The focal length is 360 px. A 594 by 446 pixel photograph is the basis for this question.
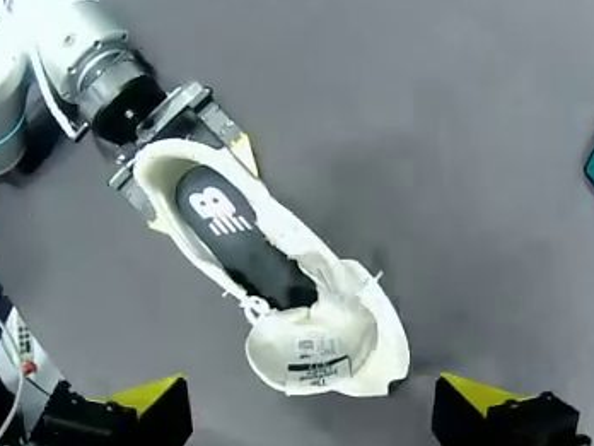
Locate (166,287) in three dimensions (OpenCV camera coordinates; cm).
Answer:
(-14.0, 6.7, 36.4)

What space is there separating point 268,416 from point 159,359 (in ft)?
0.441

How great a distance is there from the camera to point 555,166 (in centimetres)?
32.0

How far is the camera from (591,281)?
0.995 ft

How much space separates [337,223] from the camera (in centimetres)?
34.7

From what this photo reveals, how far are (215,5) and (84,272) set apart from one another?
1.188ft

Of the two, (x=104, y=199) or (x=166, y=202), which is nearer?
(x=166, y=202)

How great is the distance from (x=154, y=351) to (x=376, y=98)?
0.360 meters

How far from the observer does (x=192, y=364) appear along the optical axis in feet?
1.158

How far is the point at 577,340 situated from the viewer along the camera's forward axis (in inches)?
11.80

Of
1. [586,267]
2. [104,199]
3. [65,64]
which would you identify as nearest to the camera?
[65,64]

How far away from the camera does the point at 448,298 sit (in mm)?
327

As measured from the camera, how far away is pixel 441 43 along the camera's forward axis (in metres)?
0.348

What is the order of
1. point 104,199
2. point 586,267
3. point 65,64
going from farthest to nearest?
point 104,199 → point 586,267 → point 65,64

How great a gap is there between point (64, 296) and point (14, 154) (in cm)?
19.1

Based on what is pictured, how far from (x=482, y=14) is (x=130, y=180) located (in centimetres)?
44.1

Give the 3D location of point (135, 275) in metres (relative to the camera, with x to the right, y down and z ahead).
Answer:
(-0.179, 0.056, 0.370)

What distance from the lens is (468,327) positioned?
0.321 metres

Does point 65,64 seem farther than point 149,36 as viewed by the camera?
No

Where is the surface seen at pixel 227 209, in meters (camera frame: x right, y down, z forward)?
(-0.062, -0.013, 0.321)

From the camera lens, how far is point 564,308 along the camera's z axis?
1.005ft

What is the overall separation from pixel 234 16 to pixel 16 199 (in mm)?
390

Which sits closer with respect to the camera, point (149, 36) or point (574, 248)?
point (574, 248)
